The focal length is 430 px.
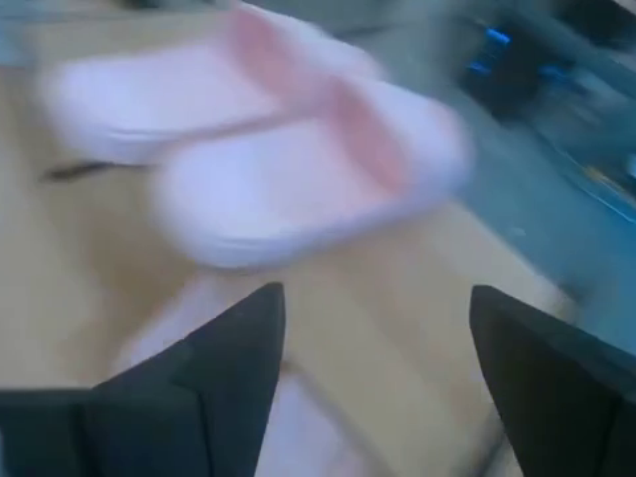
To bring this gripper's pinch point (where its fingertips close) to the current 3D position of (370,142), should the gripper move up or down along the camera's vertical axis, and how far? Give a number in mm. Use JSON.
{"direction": "up", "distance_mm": 86}

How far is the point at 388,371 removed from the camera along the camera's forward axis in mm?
400

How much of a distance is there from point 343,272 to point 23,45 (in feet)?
1.56

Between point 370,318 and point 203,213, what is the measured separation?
0.25 metres

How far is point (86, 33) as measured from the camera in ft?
1.92

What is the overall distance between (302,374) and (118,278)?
7.17 inches

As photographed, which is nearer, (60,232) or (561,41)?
(60,232)

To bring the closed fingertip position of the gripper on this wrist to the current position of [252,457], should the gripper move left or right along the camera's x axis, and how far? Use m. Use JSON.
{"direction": "left", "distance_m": 0.029}

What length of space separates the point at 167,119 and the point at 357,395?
10.67 inches

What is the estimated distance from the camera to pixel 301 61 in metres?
0.31

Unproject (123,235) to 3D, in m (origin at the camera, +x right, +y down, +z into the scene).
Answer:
(-0.183, -0.003, 0.411)

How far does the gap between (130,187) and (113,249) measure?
0.08 metres

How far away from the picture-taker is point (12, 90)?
48.3 centimetres

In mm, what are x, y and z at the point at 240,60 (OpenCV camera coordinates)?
(-57, -133, 319)

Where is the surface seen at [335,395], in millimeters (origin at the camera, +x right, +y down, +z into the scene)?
(16, 137, 371)

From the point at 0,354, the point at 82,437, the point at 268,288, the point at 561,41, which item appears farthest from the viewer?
the point at 561,41

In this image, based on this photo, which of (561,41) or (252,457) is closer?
(252,457)

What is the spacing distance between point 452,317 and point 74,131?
385mm

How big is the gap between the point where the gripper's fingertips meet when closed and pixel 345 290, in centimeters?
33.7

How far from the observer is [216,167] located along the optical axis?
0.25m

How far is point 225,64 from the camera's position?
0.32 m

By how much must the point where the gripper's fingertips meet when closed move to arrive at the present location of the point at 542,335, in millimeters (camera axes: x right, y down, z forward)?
(23, 0, -35)

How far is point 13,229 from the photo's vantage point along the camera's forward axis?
0.38 m

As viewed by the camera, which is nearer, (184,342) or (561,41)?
(184,342)

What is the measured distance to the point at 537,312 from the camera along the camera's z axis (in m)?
0.08

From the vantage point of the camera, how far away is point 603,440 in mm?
58

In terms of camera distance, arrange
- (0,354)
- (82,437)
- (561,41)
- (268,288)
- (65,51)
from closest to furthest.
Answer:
(82,437), (268,288), (0,354), (65,51), (561,41)
